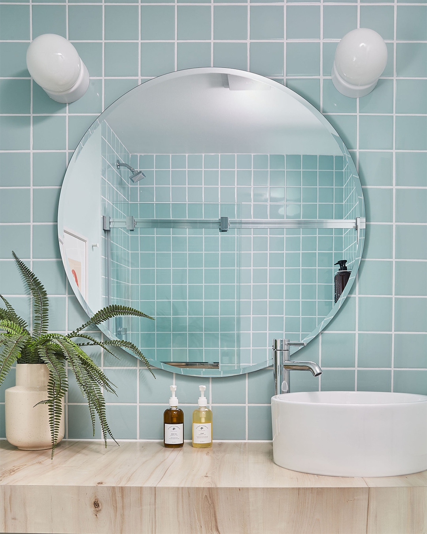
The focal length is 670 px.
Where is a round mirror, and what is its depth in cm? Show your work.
Pixel: (212, 219)
Endpoints: (99, 119), (327, 322)
Size in pixels = √((327 − 99)² + (322 − 119)²) = 305 px
True size ≈ 89.9 cm
Distance = focal length × true size / size in pixels = 670 × 89.9 / 305 = 197.5 cm
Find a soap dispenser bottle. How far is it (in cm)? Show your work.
Pixel: (202, 423)
Endpoints: (201, 448), (202, 385)
Size in pixels = √((202 − 201)² + (448 − 385)²) = 63 px
True size ≈ 17.5 cm
Distance = focal length × true size / size in pixels = 670 × 17.5 / 63 = 186.1 cm
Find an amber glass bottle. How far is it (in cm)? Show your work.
Pixel: (173, 423)
Endpoints: (173, 385), (173, 448)
Size in pixels = 448 − 385 = 63 px
True size ≈ 17.5 cm
Distance = focal length × true size / size in pixels = 670 × 17.5 / 63 = 186.1 cm
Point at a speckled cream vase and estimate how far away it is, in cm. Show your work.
Pixel: (25, 409)
Endpoints: (28, 364), (30, 450)
Size in pixels = √((30 − 28)² + (450 − 364)²) = 86 px
True size ≈ 23.4 cm
Distance = focal length × true size / size in pixels = 670 × 23.4 / 86 = 182.3 cm
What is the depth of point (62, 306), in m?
1.988
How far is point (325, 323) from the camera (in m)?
1.947
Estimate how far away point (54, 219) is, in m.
2.001
